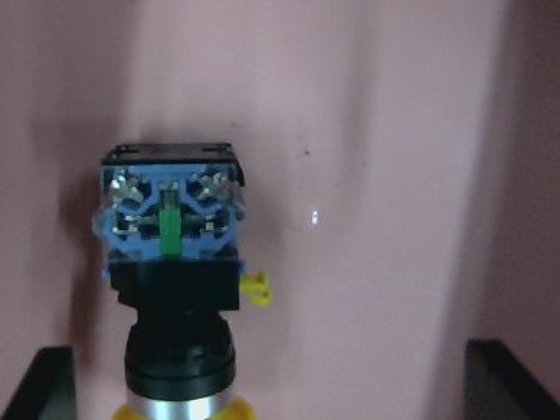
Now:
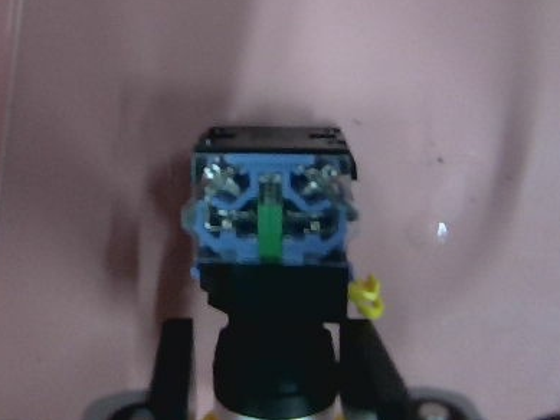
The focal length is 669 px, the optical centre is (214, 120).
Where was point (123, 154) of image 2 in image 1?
[28, 174]
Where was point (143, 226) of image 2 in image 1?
[51, 238]
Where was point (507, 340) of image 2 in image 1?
[379, 306]
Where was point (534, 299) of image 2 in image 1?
[398, 268]
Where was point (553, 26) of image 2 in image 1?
[387, 34]
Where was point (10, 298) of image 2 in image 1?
out of view
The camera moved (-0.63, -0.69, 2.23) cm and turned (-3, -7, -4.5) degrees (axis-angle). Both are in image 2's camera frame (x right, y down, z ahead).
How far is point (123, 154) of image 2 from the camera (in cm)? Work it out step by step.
Same point in image 1: (28, 174)
Lens distortion: small
Without the rotation = (28, 174) rotated by (3, 7, 4.5) degrees = (112, 127)
Parallax in y = 127 − 154 = -27 px
Pixels from centre = 127 − 120 = 7 px
Depth = (focal length × move down − pixels from centre × move ahead) ÷ parallax = (669 × (-0.69) − 7 × 2.23) ÷ (-27) = (-461.61 − 15.61) ÷ (-27) = -477.22 ÷ (-27) = 17.7 cm
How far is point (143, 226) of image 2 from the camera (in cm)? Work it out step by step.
Same point in image 1: (51, 238)
Lens distortion: small
Without the rotation = (51, 238) rotated by (3, 7, 4.5) degrees = (129, 190)
Parallax in y = 190 − 226 = -36 px
Pixels from centre = 190 − 120 = 70 px
Depth = (focal length × move down − pixels from centre × move ahead) ÷ parallax = (669 × (-0.69) − 70 × 2.23) ÷ (-36) = (-461.61 − 156.1) ÷ (-36) = -617.71 ÷ (-36) = 17.2 cm
